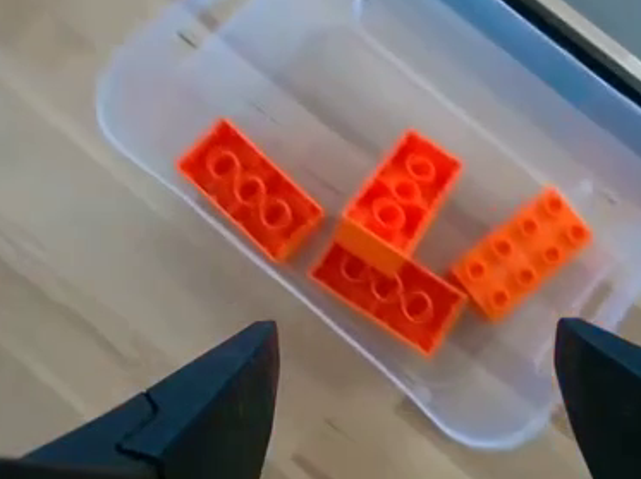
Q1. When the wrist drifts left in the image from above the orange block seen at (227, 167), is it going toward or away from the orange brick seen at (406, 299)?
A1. away from

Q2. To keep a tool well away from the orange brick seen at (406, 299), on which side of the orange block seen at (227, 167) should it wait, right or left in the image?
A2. left

